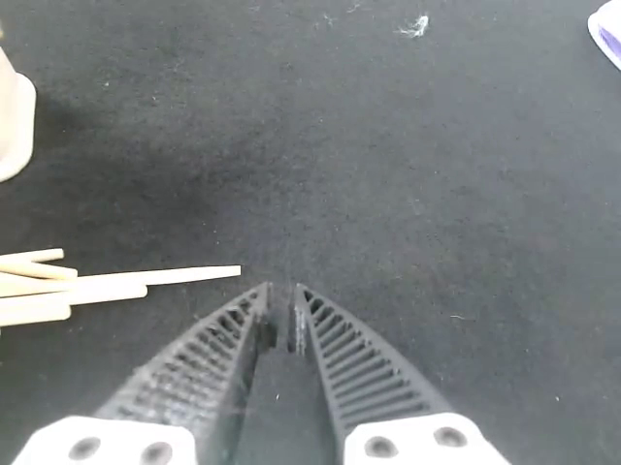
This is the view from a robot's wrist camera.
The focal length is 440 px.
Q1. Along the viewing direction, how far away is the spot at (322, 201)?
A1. 210 mm

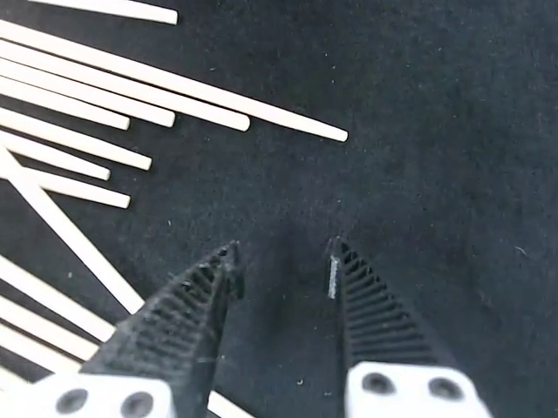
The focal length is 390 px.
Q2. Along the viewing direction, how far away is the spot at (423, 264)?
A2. 161 mm

